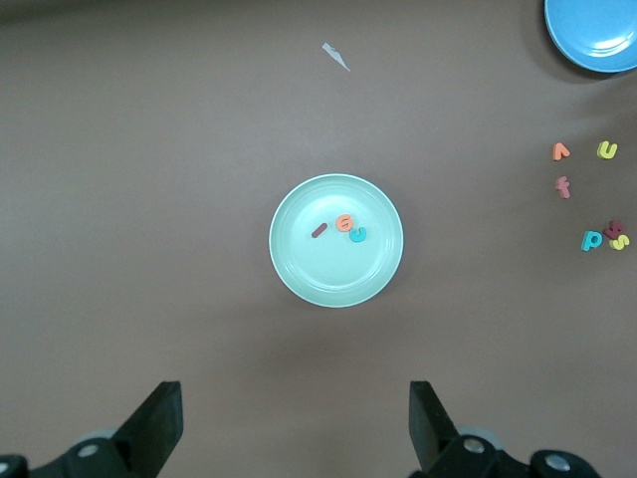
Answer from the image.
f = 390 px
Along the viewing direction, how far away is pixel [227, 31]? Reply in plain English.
Looks like 55.9 cm.
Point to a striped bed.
I can't answer that: there isn't a striped bed in the photo.
